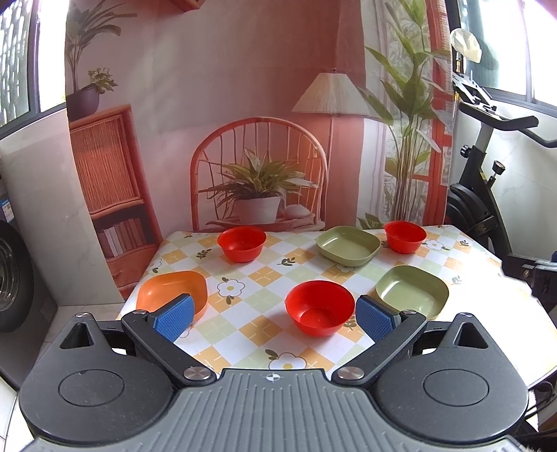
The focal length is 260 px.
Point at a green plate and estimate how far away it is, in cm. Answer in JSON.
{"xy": [347, 245], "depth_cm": 65.9}
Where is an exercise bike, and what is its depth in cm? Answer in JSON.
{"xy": [472, 211], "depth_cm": 80.0}
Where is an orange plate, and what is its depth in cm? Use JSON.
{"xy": [161, 289], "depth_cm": 51.3}
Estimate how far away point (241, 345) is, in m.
0.406
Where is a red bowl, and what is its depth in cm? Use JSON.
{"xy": [318, 306], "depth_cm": 46.3}
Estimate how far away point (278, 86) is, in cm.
60.9
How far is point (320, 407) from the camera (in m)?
0.048
